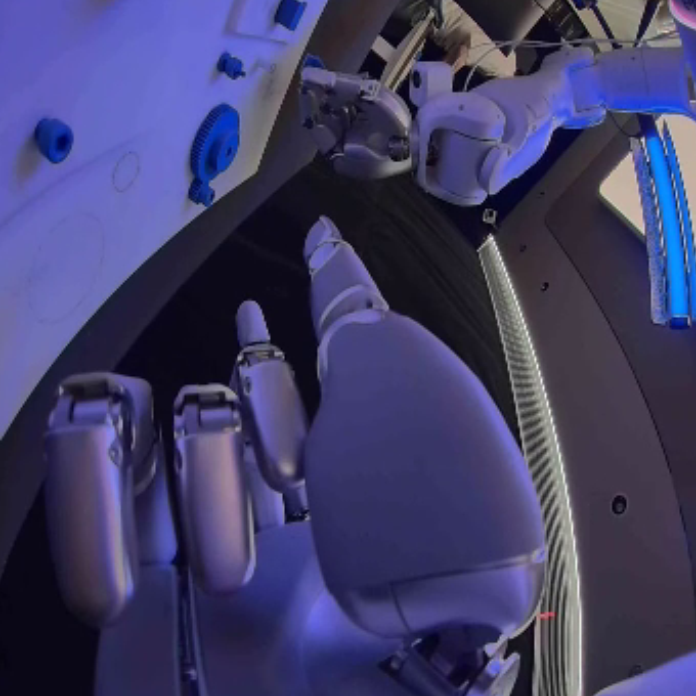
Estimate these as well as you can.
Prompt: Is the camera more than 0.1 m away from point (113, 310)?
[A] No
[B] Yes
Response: B

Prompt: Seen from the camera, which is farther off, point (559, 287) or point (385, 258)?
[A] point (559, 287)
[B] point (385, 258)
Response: A

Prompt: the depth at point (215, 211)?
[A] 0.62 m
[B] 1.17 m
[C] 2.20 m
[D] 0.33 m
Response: D

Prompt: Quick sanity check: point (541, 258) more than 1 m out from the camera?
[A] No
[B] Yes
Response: B

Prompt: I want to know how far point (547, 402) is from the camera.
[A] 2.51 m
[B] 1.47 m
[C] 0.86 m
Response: B

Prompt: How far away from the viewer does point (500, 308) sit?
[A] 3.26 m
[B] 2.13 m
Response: B

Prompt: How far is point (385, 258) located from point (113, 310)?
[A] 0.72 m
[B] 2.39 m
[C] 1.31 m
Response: C

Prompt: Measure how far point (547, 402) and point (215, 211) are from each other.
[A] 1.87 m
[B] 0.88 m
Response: A

